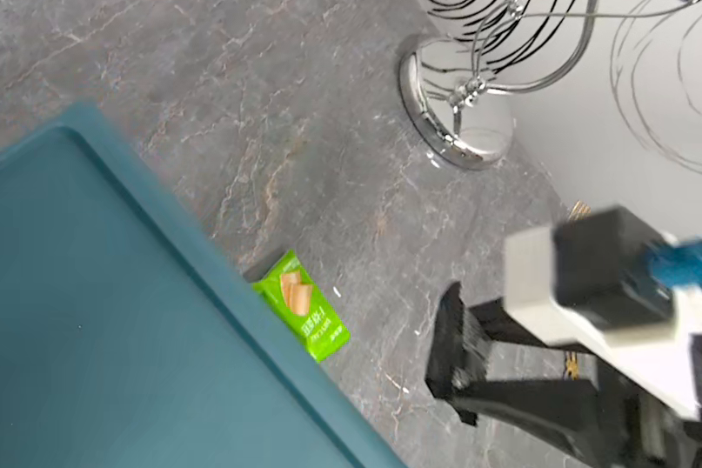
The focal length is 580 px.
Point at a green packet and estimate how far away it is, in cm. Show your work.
Position in the image: (290, 292)
Opposite edges: (272, 268), (339, 347)
Apparent size = √((339 − 272)² + (347 − 268)²) = 104 px
Real size ≈ 7.4 cm
Depth = focal length × real size / apparent size = 580 × 7.4 / 104 = 41.3 cm
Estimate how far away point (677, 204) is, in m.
0.653
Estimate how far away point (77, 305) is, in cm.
14.9
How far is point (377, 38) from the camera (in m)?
0.626
